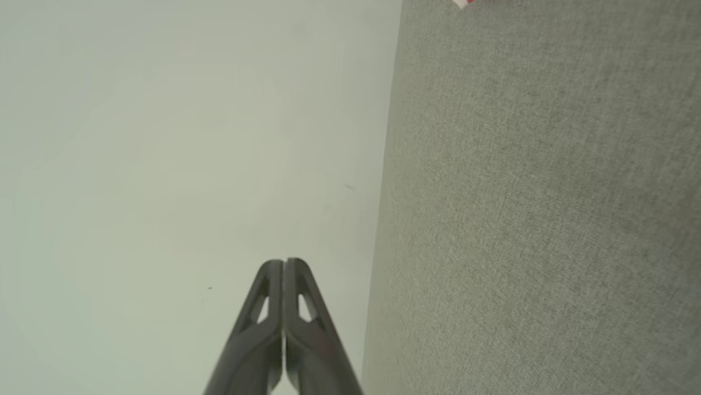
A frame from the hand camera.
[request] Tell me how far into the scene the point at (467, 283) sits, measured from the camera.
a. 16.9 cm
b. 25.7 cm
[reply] b
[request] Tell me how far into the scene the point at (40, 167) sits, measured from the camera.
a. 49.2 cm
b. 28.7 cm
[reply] a
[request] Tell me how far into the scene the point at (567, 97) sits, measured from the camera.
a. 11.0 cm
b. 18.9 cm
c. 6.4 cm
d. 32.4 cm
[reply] b
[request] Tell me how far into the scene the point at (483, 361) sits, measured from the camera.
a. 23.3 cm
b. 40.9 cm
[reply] a
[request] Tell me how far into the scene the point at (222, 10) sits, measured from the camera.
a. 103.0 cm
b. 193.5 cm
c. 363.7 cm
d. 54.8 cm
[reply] d
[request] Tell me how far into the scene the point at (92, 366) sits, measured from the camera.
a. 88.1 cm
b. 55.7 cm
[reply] b
